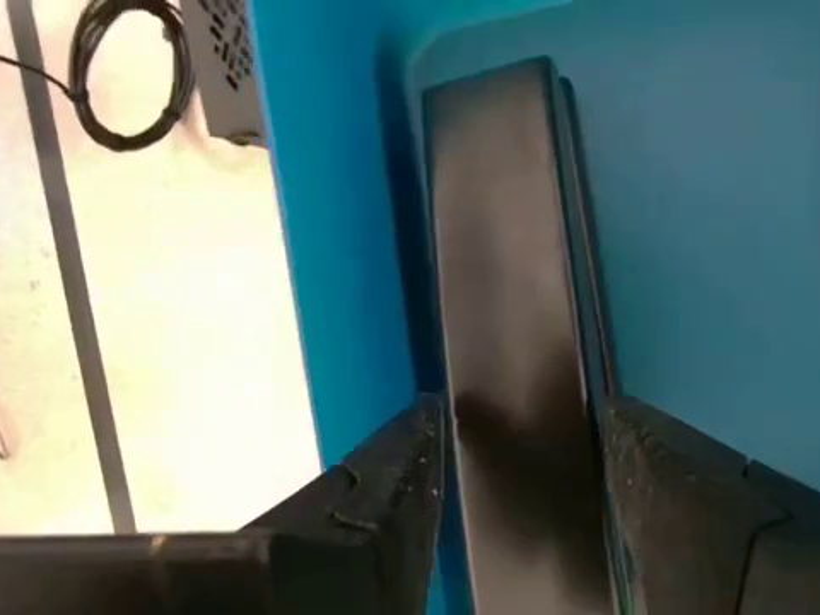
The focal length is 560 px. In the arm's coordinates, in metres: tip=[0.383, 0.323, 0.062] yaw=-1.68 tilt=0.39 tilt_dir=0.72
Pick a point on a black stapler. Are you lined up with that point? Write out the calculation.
Black stapler: pixel (513, 292)
Going straight down, the gripper lands at: (527, 398)
Offset right in the picture ≈ -0.004 m
Offset up in the picture ≈ 0.023 m
Picture right, in the arm's axes = (cos(yaw), sin(yaw)) = (cos(-1.68), sin(-1.68)) = (-0.109, -0.994)
Picture up, in the arm's axes = (-sin(yaw), cos(yaw)) = (0.994, -0.109)
Move = offset right × picture right + offset up × picture up = -0.004 × (-0.109, -0.994) + 0.023 × (0.994, -0.109) = (0.023, 0.001) m
New position = tip + move = (0.383, 0.323) + (0.023, 0.001) = (0.406, 0.324) m
Distance to move = √(0.023² + 0.001²) = 0.023 m
Lined up (within 0.02 m)? 0.023 ≥ 0.02, so no
